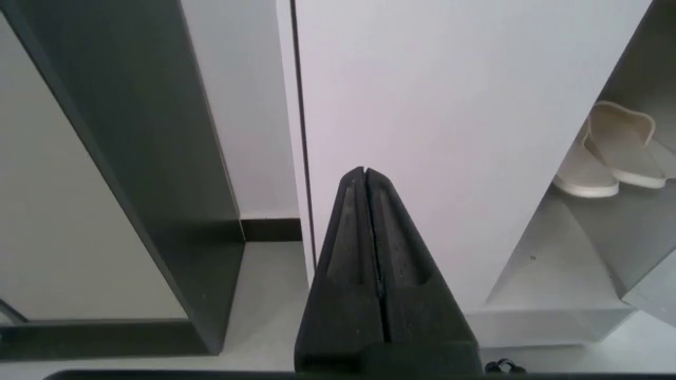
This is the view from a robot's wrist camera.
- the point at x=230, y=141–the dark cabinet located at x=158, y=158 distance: 9.4 inches
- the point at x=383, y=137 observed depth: 12.6 inches
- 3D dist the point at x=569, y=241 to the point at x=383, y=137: 20.7 inches
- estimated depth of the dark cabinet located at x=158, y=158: 17.5 inches
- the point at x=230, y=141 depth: 26.6 inches
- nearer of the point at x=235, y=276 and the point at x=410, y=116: the point at x=410, y=116
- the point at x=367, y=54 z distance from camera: 10.5 inches
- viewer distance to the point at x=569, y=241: 25.4 inches
